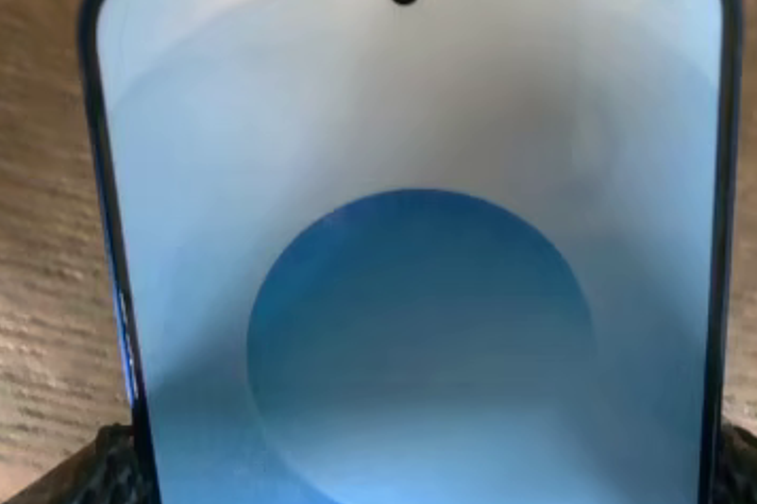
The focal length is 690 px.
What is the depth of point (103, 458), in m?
0.081
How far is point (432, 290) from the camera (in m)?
0.079
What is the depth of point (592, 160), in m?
0.075
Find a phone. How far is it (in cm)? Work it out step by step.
Pixel: (415, 126)
Edges: (114, 284), (727, 265)
Size in the image = √((727 − 114)² + (284 − 265)²) = 613 px
Real size ≈ 7.1 cm
Distance from the camera = focal length × real size ÷ size in the image = 690 × 7.1 ÷ 613 = 8.0 cm
